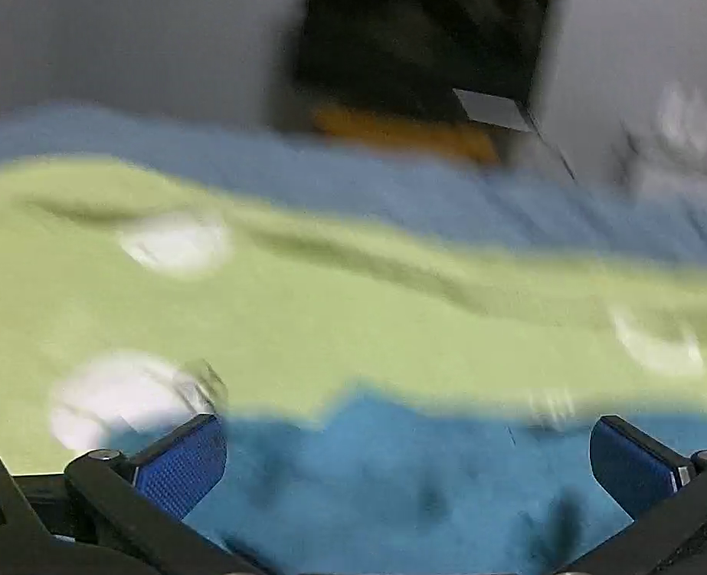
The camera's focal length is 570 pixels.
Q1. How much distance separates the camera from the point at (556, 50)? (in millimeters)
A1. Somewhere near 1614 mm.

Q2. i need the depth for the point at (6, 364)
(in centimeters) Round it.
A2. Roughly 36 cm.

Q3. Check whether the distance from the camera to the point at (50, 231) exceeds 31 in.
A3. No.

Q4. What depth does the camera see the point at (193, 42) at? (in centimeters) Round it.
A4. The point at (193, 42) sits about 186 cm away.

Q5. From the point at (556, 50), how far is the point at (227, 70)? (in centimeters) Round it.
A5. They're about 110 cm apart.

